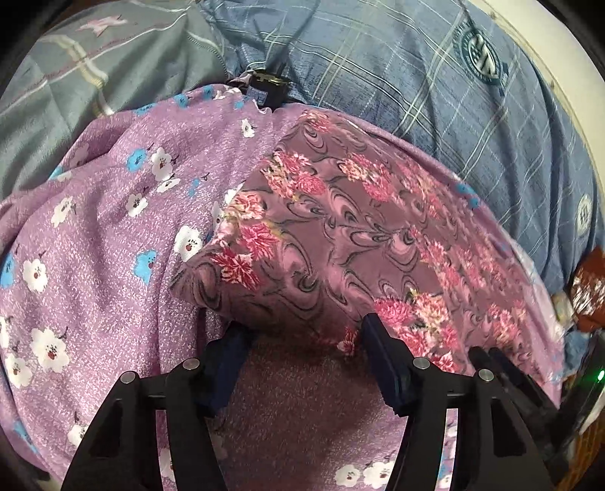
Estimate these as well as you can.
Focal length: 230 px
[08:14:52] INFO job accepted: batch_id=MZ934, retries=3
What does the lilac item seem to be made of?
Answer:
It seems to be made of soft fabric.
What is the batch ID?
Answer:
MZ934
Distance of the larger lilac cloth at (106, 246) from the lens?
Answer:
4.3 inches.
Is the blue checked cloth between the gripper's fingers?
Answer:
No, it is behind the other cloths, away from the fingers.
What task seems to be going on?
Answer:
Picking up cloth items
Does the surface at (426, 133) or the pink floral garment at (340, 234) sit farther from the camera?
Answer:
The surface at (426, 133).
